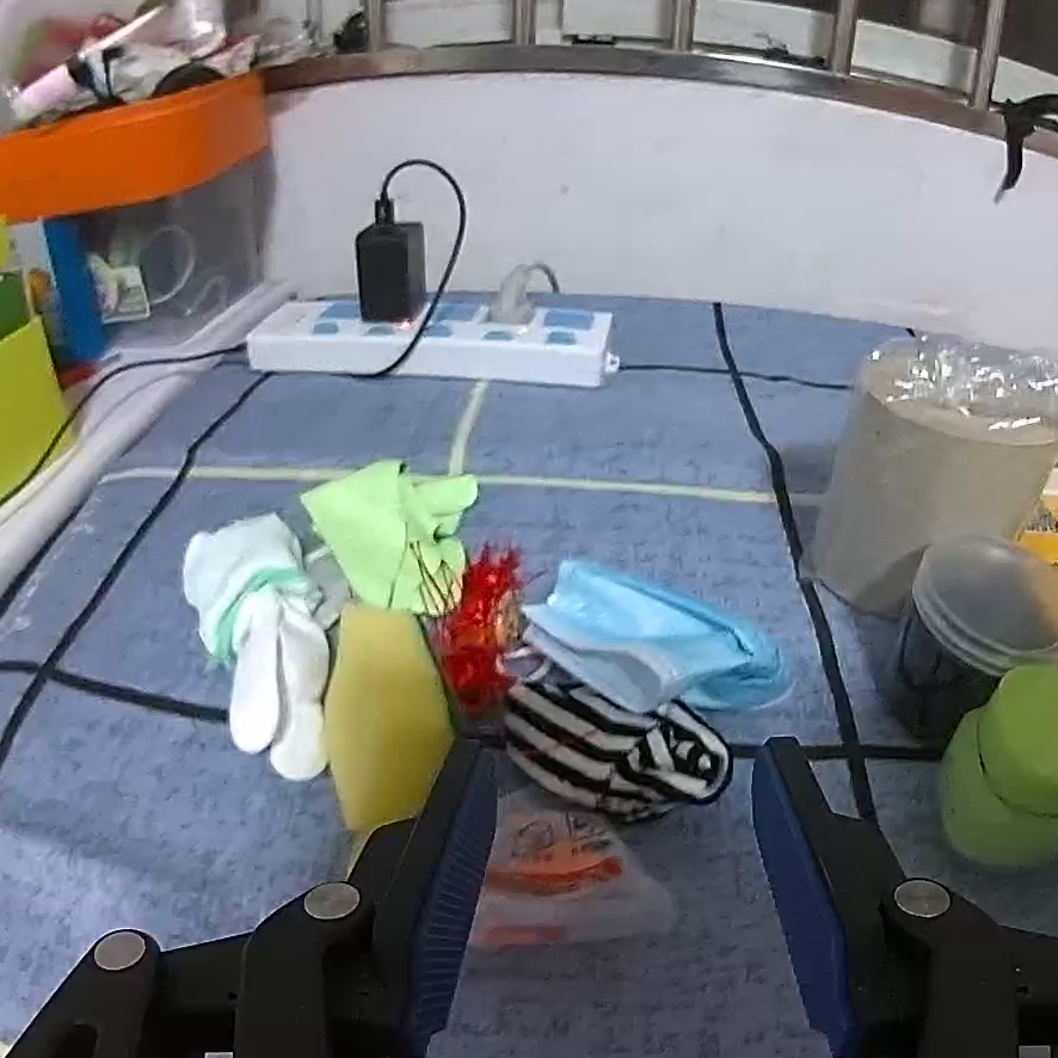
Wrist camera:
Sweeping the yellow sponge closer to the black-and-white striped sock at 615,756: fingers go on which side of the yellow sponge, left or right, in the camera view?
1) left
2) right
1)
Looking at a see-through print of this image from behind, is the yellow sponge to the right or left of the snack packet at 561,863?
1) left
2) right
2)
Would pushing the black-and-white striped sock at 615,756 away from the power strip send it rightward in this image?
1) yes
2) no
1)
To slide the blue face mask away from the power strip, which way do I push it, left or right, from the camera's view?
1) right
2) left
1)
